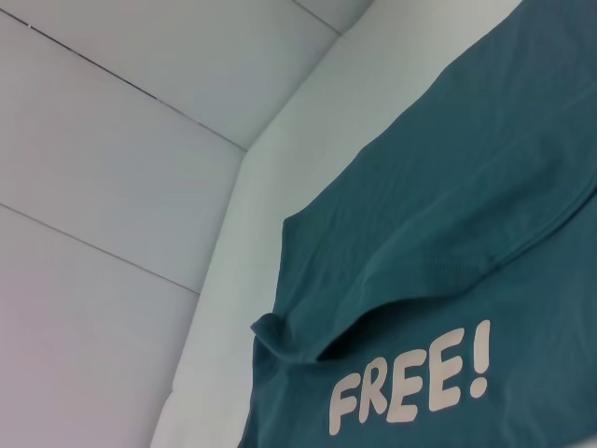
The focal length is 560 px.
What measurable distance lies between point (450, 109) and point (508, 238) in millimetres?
203

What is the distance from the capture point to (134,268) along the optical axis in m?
1.043

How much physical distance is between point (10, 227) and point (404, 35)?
2.321 feet

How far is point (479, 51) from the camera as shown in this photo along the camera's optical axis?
55.4 centimetres

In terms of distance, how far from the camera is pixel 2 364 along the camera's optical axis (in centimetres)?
86.6

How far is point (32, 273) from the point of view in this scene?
947 millimetres

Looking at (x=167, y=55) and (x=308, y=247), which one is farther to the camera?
(x=167, y=55)

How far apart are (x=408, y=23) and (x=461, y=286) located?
0.492 meters

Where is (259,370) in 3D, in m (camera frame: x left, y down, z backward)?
(0.050, 0.161, -0.635)

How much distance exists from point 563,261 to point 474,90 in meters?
0.241

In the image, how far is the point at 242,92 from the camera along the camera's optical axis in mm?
1177

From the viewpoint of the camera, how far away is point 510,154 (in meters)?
0.399

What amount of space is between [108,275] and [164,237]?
0.136 meters

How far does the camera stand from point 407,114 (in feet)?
2.082

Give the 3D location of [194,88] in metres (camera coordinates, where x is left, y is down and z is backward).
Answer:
(0.228, -0.286, -1.176)

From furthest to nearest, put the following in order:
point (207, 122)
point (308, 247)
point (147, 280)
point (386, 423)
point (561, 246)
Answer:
point (207, 122)
point (147, 280)
point (308, 247)
point (386, 423)
point (561, 246)

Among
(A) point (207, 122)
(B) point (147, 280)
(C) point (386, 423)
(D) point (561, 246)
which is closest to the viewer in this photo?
(D) point (561, 246)

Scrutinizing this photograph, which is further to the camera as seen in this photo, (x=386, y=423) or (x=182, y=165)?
(x=182, y=165)

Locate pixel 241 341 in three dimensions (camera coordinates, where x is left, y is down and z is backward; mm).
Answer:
(87, 157, -772)

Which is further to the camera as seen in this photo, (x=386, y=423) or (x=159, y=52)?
(x=159, y=52)

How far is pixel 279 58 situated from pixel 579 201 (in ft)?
2.776

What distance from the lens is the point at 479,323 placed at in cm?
37.6

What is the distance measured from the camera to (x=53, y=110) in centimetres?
108.0
